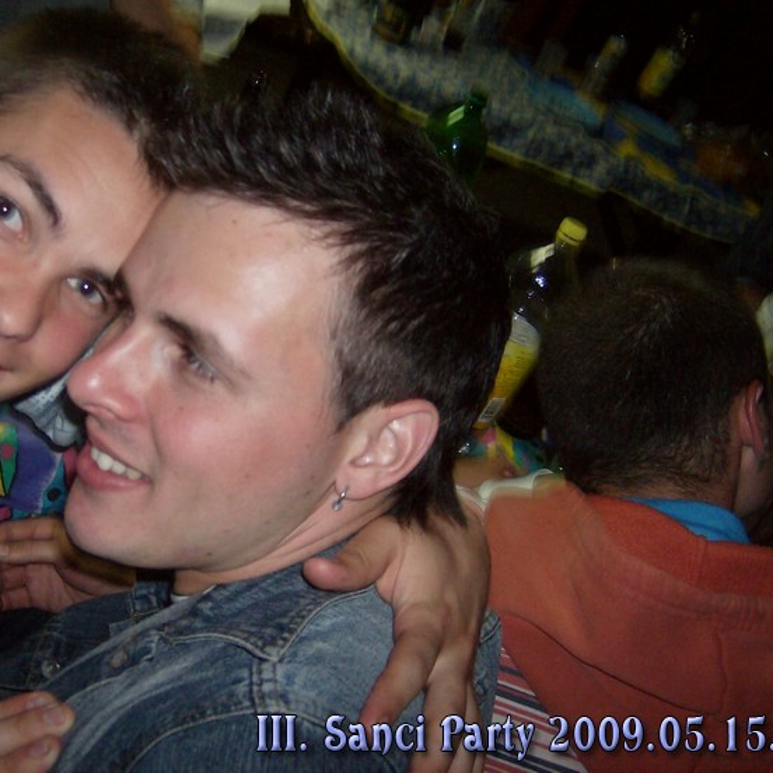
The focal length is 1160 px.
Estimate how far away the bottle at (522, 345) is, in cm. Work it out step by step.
Endpoints: (574, 218), (476, 426)
Real span ≈ 27.9 cm
Apparent span = √((574 − 476)² + (426 − 218)²) = 230 px
Depth = focal length × real span / apparent span = 1160 × 27.9 / 230 = 140.7 cm
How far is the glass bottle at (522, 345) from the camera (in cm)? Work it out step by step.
Endpoints: (574, 218), (476, 426)
Real span ≈ 27.9 cm
Apparent span = √((574 − 476)² + (426 − 218)²) = 230 px
Depth = focal length × real span / apparent span = 1160 × 27.9 / 230 = 140.7 cm
